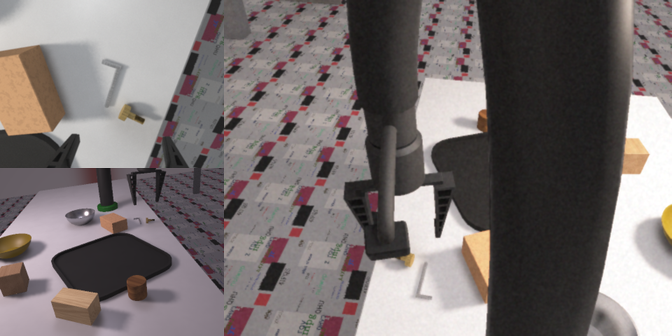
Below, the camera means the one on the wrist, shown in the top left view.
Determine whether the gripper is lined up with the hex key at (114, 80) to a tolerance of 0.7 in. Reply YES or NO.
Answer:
NO.
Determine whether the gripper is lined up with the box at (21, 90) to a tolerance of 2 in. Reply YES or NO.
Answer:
NO.
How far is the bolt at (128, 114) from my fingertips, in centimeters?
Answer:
Around 5.5 cm, I'd say.
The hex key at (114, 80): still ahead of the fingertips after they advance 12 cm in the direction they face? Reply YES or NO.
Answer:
NO.
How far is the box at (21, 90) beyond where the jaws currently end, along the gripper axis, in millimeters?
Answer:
36 mm along the approach axis.
